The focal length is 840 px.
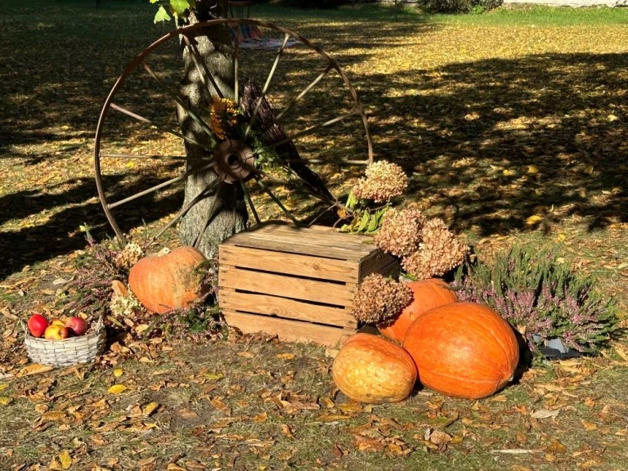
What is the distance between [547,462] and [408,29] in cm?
2171

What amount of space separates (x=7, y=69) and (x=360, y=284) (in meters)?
13.4

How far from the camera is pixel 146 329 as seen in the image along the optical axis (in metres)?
5.20

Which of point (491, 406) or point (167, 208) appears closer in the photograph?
point (491, 406)

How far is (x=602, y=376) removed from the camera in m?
4.66

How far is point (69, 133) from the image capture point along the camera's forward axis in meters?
11.3

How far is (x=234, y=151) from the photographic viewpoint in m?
5.54

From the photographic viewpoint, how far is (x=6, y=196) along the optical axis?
27.7 feet

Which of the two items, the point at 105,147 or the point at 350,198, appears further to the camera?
the point at 105,147

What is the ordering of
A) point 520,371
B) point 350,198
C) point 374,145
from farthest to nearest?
point 374,145 → point 350,198 → point 520,371

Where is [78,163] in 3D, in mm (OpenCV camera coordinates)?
(-2733, -829, 9742)

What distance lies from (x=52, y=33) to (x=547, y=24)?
14000 millimetres

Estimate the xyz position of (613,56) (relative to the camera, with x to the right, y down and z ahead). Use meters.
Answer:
(5.96, -3.57, 16.72)

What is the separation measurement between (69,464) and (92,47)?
1729 cm

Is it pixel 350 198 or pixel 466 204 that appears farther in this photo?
pixel 466 204

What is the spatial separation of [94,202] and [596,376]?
5280mm

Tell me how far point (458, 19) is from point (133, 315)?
79.0ft

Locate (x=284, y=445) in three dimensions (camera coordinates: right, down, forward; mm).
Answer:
(-143, 1002, 4016)

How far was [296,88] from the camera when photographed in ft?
46.9

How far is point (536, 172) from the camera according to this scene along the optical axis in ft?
28.4

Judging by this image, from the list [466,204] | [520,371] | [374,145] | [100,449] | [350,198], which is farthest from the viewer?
[374,145]

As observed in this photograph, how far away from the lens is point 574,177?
8.47 m

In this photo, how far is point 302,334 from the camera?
5.08 meters
